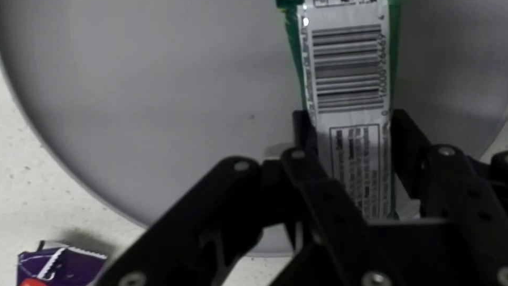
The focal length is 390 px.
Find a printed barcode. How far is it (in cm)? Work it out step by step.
Location: (350, 74)
Opposite edges: (346, 27), (352, 110)
Size in pixels = sqrt((352 - 346)**2 + (110 - 27)**2) = 83 px
Actual size ~ 3.2 cm
Depth = focal length * actual size / size in pixels = 390 * 3.2 / 83 = 15.0 cm
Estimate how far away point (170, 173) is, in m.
0.232
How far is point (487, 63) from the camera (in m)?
0.198
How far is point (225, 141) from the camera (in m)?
0.224
